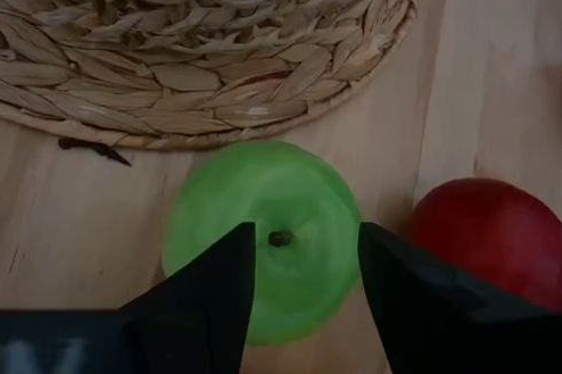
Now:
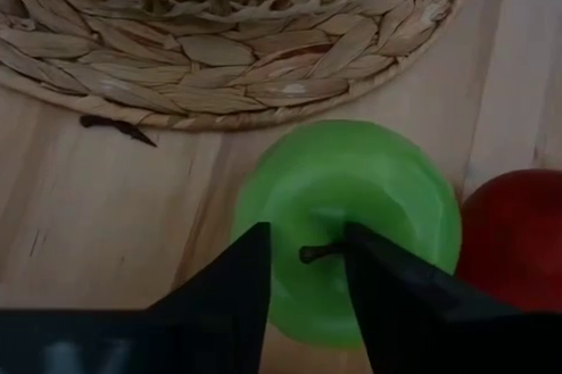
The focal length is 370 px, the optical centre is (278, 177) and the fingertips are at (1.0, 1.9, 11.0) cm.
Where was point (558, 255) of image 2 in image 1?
[488, 251]
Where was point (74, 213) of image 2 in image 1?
[52, 230]
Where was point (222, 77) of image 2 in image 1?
[192, 101]
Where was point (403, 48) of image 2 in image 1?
[355, 73]
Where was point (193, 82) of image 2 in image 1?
[165, 106]
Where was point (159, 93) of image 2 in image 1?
[134, 117]
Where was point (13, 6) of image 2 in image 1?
out of view
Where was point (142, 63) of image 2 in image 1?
[117, 89]
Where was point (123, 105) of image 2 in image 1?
[99, 128]
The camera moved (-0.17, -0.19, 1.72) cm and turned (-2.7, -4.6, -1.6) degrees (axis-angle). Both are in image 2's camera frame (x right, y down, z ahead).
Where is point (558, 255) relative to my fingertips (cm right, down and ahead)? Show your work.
In image 1: (488, 251)
Lens distortion: small
With the camera's turn undone = (488, 251) rotated by (2.7, 4.6, 1.6) degrees = (525, 243)
Parallax in x = 525 - 558 = -33 px
Pixels from centre = 525 - 278 = 247 px
Depth = (focal length * move right - pixels from centre * move ahead) / parallax = (370 * (-0.17) - 247 * 1.72) / (-33) = (-62.9 - 424.84) / (-33) = -487.74 / (-33) = 14.8 cm
Right of the camera ≈ 11.4 cm
Down from the camera ≈ 3.2 cm
Offset = (right, down, depth) - fingertips = (11.4, 3.2, 14.8) - (1.0, 1.9, 11.0) = (10.4, 1.3, 3.8) cm
Would the fingertips close on that exact spot? no
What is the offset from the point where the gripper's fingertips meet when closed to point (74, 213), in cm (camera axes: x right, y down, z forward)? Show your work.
In image 1: (52, 230)
Lens distortion: small
With the camera's turn undone = (52, 230) rotated by (2.7, 4.6, 1.6) degrees = (91, 205)
Parallax in x = 91 - 74 = 17 px
Pixels from centre = 91 - 278 = -187 px
Depth = (focal length * move right - pixels from centre * move ahead) / parallax = (370 * (-0.17) - (-187) * 1.72) / 17 = (-62.9 - (-321.64)) / 17 = 258.74 / 17 = 15.2 cm
Right of the camera = (x - centre x) * depth / focal length = (74 - 278) * 15.2 / 370 = -8.4 cm
Down from the camera = (y - centre y) * depth / focal length = (213 - 177) * 15.2 / 370 = 1.5 cm
Offset = (right, down, depth) - fingertips = (-8.4, 1.5, 15.2) - (1.0, 1.9, 11.0) = (-9.4, -0.4, 4.2) cm
Would the fingertips close on that exact spot? no
